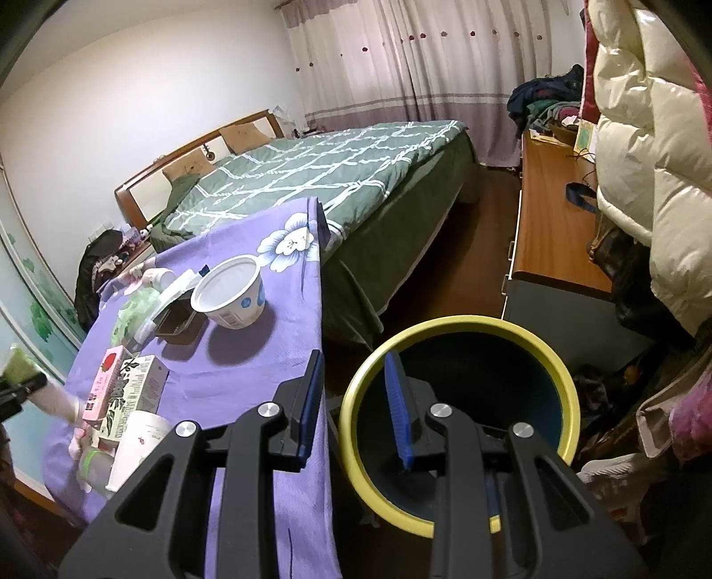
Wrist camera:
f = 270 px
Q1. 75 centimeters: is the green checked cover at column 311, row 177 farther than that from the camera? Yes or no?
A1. Yes

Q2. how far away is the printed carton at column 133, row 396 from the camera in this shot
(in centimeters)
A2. About 21.2 centimeters

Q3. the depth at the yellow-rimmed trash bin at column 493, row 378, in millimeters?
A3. About 299 millimeters

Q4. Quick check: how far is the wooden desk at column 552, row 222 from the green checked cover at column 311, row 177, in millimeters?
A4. About 1081 millimeters

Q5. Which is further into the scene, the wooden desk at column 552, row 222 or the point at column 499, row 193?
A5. The point at column 499, row 193

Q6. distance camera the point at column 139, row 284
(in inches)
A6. About 19.9 inches

